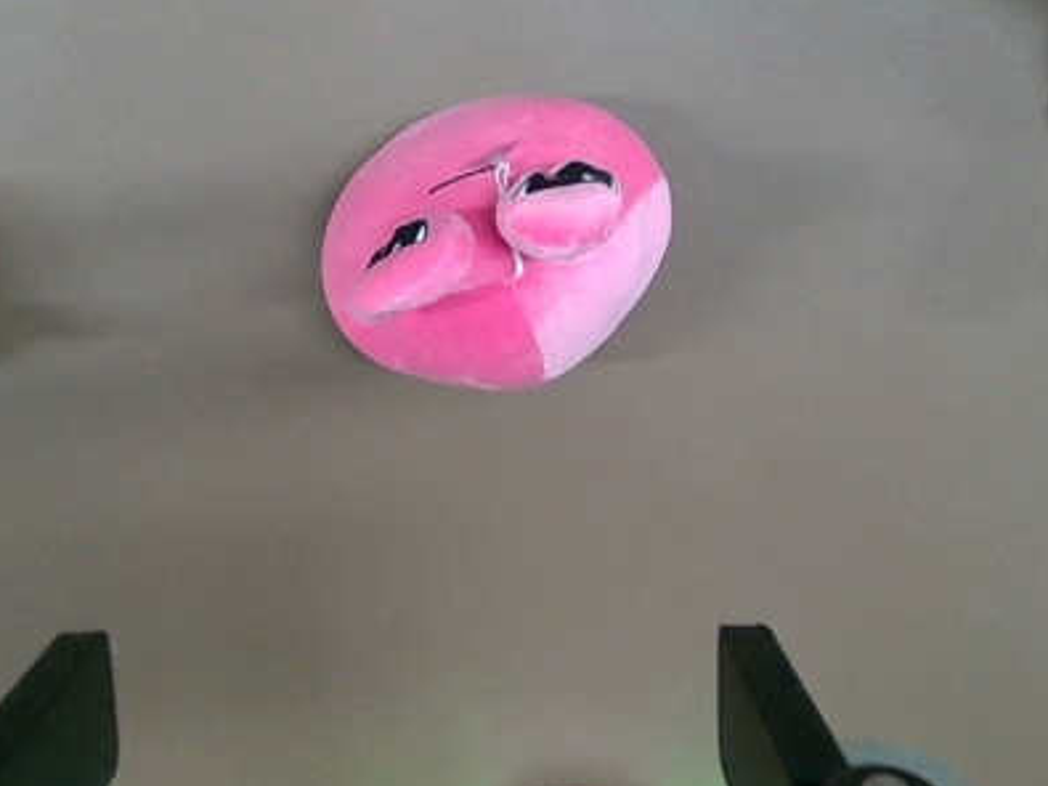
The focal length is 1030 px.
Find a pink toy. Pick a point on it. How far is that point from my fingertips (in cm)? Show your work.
Where the fingertips would meet: pixel (418, 646), depth: about 16.4 cm
Pink toy: pixel (494, 242), depth: about 46.0 cm
Ahead = object depth - fingertip depth = 46.0 - 16.4 = 29.6 cm
Right of the fingertips: about 1.5 cm
Down from the fingertips: about -7.3 cm
Total distance = sqrt(ahead^2 + right^2 + down^2) = sqrt(29.6^2 + 1.5^2 + (-7.3)^2) = 30.5 cm
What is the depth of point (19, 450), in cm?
67.3
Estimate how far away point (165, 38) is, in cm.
60.4
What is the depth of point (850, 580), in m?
0.668
